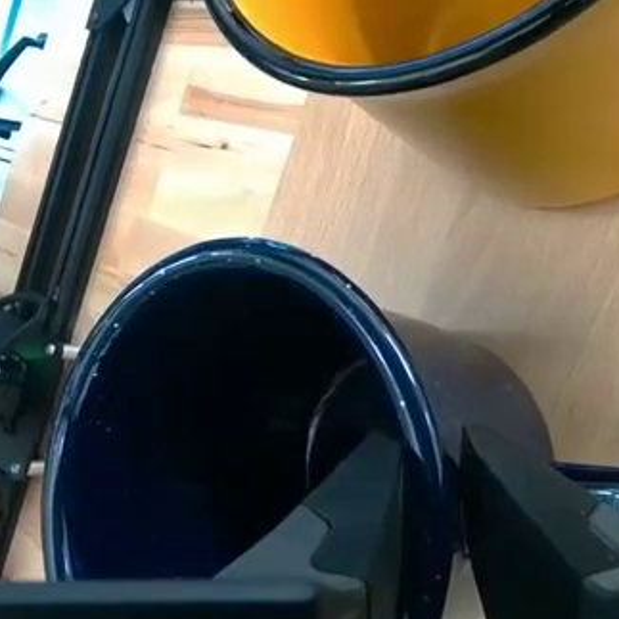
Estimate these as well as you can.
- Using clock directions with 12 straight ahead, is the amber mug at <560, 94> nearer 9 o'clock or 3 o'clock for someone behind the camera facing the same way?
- 3 o'clock.
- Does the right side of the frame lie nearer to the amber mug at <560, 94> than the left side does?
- Yes.
